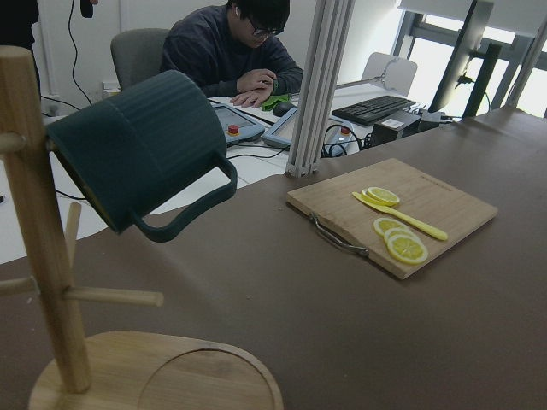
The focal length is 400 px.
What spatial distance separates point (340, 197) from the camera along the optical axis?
2.252ft

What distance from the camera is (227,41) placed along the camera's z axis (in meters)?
1.482

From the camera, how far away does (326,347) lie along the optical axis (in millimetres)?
434

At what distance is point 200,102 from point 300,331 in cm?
28.9

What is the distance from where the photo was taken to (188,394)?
0.358 metres

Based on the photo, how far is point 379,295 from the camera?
20.30 inches

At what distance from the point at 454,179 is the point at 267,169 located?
434 mm

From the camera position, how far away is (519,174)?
3.097 ft

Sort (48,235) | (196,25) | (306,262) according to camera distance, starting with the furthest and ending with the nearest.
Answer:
(196,25) → (306,262) → (48,235)

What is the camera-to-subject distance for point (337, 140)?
3.739 feet

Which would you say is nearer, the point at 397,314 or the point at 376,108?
the point at 397,314

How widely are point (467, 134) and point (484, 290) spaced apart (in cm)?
72.7

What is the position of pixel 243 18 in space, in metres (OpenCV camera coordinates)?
(-0.108, -0.664, 1.396)

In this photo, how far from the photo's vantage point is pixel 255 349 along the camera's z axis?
418 millimetres

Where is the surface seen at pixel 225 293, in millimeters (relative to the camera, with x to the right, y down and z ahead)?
(-59, 104, 481)

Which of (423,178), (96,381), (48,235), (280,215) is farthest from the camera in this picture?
(423,178)

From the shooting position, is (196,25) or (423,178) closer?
(423,178)

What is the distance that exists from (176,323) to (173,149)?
24.6 centimetres

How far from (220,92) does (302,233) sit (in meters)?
0.997

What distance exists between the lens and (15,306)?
42.1 centimetres

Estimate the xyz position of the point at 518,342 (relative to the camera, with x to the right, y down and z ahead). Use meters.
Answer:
(0.295, 0.164, 0.478)

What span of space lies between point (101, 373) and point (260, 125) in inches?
35.17

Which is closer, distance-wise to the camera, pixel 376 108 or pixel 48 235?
pixel 48 235
